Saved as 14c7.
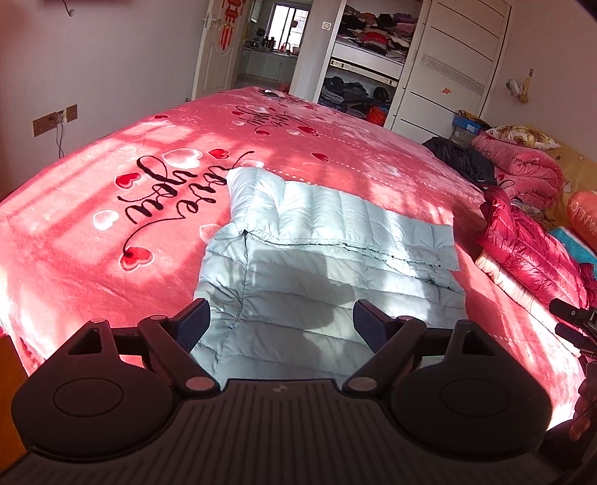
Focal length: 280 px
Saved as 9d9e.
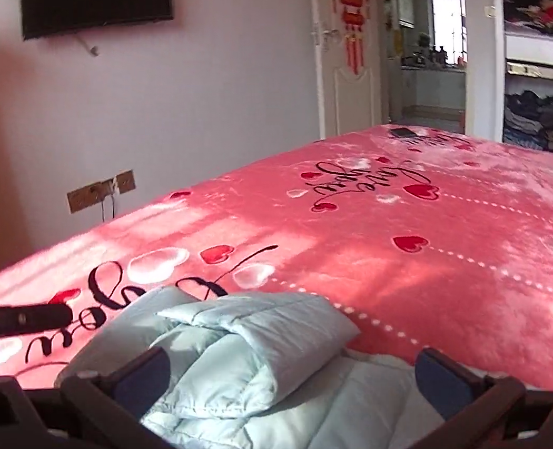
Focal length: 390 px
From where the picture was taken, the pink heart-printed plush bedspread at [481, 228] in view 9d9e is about 22.1 in away.
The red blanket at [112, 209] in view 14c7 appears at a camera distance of 15.0 in.
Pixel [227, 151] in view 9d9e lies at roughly 80.5 in from the camera.
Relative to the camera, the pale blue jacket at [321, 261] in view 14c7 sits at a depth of 14.6 in.
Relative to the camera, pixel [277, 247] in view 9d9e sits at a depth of 22.1 in.
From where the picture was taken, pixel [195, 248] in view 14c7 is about 14.2 in away.
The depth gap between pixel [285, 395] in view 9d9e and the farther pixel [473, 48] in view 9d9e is 78.6 in.
